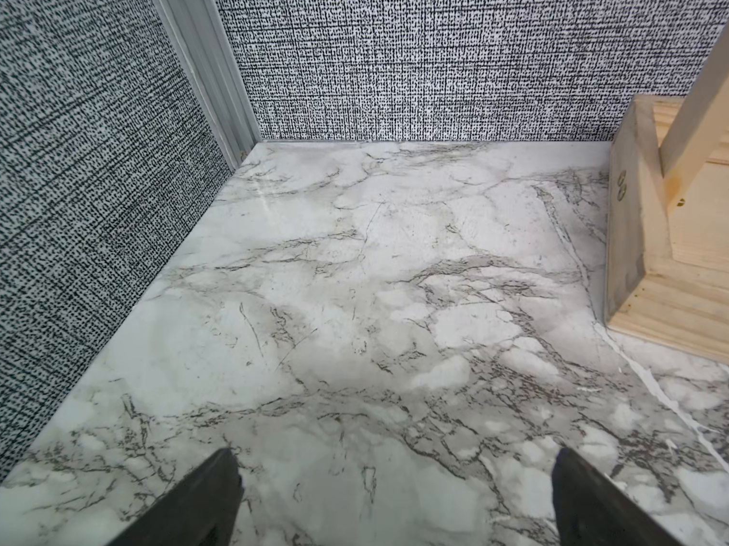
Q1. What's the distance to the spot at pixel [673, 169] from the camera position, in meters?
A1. 0.207 m.

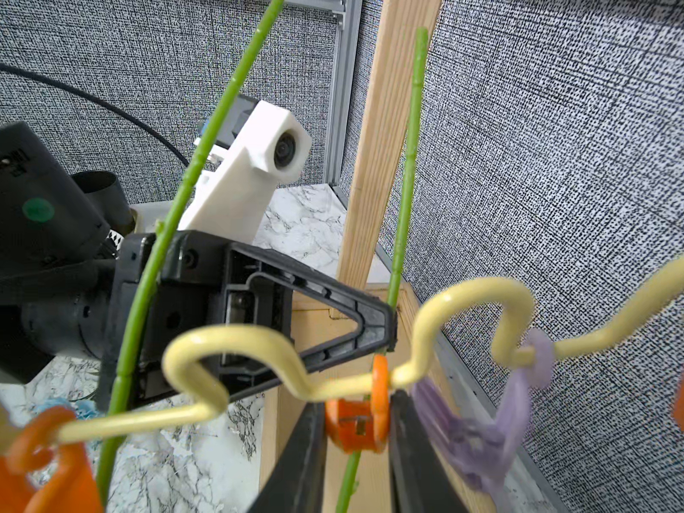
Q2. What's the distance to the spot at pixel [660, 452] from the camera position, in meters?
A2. 0.251 m.

